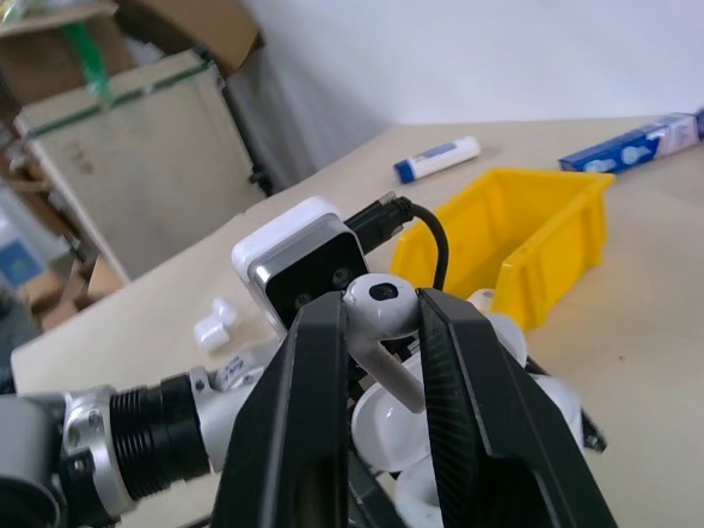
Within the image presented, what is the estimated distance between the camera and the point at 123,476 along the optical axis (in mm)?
225

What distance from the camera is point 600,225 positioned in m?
0.376

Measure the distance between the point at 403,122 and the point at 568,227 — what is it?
66.9cm

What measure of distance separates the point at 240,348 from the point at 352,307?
406 millimetres

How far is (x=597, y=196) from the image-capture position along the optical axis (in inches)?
14.44

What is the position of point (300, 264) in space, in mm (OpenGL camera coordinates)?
(-19, 0, -178)

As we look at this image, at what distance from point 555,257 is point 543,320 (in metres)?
0.049

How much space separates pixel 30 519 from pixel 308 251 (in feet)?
0.558

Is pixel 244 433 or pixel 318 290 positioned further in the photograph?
pixel 318 290

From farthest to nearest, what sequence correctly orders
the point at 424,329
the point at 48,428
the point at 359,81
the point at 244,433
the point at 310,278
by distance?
the point at 359,81 > the point at 48,428 > the point at 310,278 > the point at 424,329 > the point at 244,433

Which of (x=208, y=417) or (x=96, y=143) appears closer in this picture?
(x=208, y=417)

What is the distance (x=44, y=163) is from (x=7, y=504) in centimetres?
96.6

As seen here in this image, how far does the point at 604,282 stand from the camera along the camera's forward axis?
0.383 metres

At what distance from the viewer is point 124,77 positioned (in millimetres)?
1015

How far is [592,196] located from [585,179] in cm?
4.4

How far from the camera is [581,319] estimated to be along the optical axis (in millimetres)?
357

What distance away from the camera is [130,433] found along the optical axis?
231mm

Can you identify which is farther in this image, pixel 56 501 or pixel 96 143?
pixel 96 143

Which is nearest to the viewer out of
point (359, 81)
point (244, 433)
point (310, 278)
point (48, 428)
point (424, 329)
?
point (244, 433)

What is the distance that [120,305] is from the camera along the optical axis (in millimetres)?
698

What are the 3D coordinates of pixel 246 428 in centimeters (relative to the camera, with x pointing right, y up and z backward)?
(-1.4, -2.1, -6.2)

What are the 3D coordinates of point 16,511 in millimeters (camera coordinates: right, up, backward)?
(-142, -105, -198)

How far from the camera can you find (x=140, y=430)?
0.762 feet
